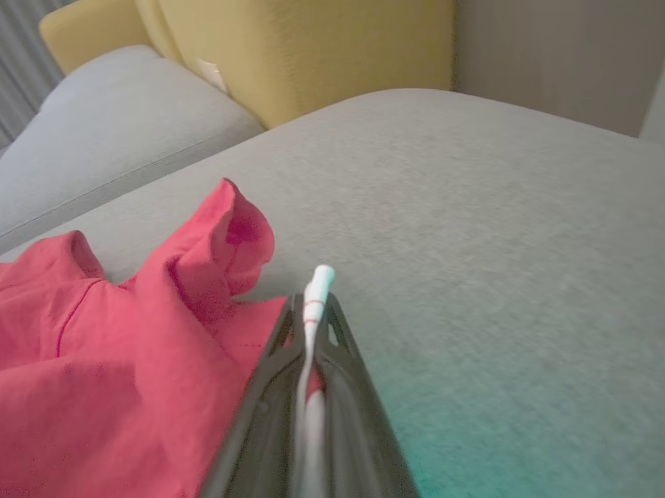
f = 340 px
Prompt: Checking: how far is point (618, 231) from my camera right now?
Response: Looks like 0.170 meters.

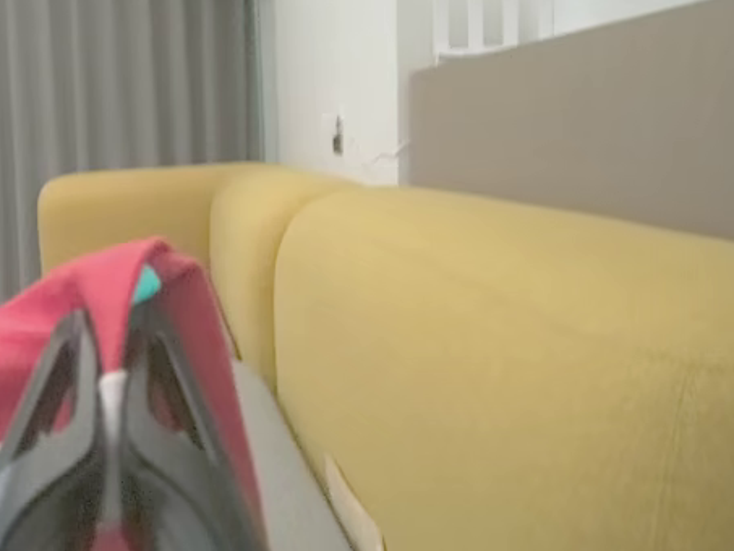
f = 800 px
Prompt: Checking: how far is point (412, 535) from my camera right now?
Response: Looks like 0.780 meters.

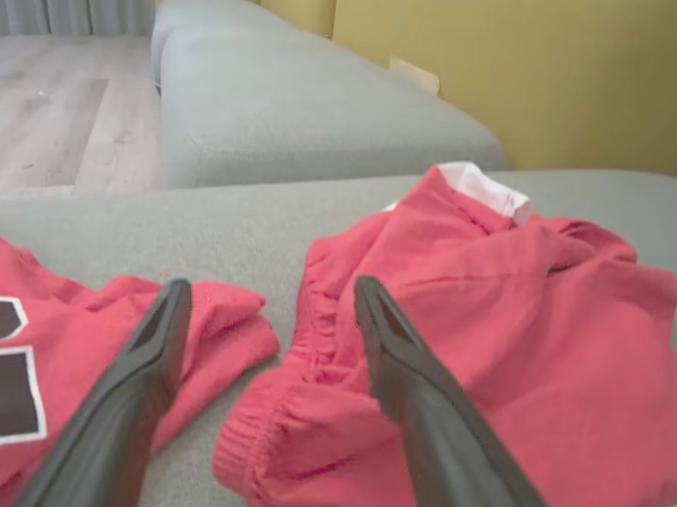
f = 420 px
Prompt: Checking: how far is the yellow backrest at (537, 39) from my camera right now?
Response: Looks like 0.747 meters.

